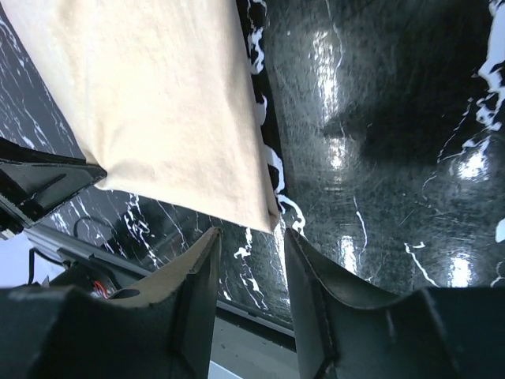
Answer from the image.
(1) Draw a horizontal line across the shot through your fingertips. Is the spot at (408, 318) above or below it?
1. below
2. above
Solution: 1. below
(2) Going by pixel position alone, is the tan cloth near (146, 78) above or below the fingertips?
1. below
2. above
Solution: 2. above
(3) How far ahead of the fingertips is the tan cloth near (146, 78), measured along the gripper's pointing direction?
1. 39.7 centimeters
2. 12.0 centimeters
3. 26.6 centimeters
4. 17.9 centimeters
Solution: 2. 12.0 centimeters
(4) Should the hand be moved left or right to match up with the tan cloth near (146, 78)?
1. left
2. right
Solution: 1. left
